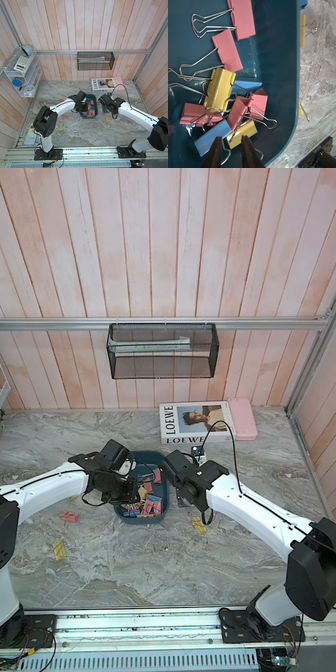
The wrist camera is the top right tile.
Find the depth of pixel (219, 82). Answer in mm.
Answer: Pixel (219, 82) lies at roughly 102 millimetres from the camera.
Distance of pixel (204, 84) from the lens, in mm?
Answer: Judging by eye, pixel (204, 84) is 117 millimetres from the camera.
Which one is closer up, pixel (210, 148) or pixel (281, 66)?
Answer: Pixel (210, 148) and pixel (281, 66) differ in depth, and the closer of them is pixel (210, 148).
Under 67 millimetres from the camera, pixel (240, 66)? Return a boolean.
Answer: false
Pixel (236, 42) vs pixel (199, 116), which is nearer the lens?
Answer: In the comparison between pixel (236, 42) and pixel (199, 116), the closer to the camera is pixel (199, 116).
How long would a straight line from pixel (281, 66) to pixel (236, 42) be, in mm?
Answer: Measured in 3D, the distance from pixel (281, 66) to pixel (236, 42) is 69 millimetres.
